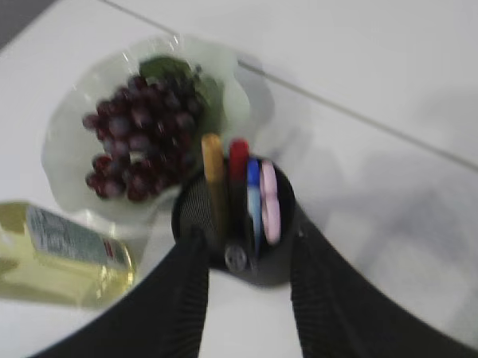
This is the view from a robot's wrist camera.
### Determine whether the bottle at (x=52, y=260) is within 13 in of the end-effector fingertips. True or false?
true

